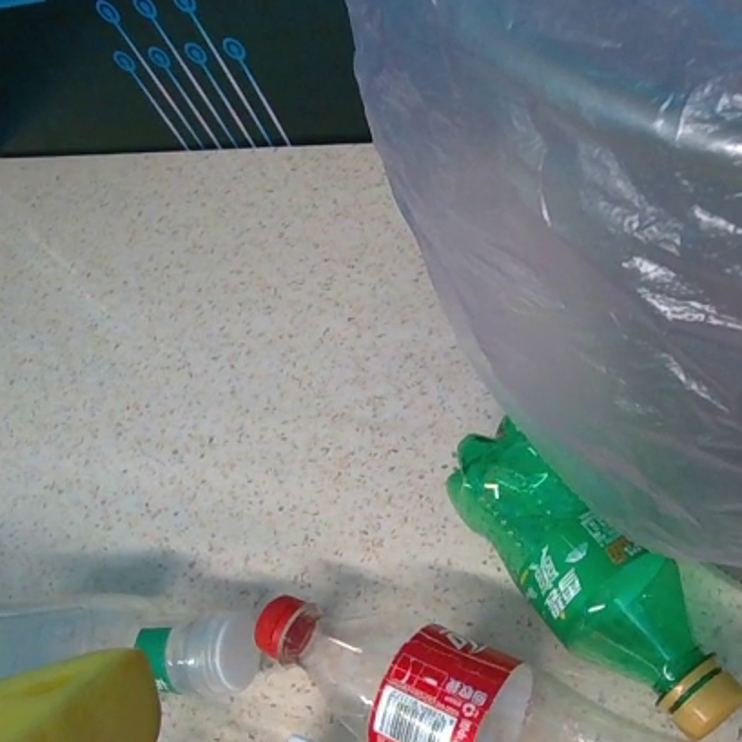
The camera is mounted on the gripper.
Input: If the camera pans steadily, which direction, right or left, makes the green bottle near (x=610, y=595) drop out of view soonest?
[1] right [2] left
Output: [2] left
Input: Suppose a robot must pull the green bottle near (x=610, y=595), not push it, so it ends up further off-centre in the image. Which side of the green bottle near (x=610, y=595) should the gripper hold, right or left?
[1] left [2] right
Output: [2] right
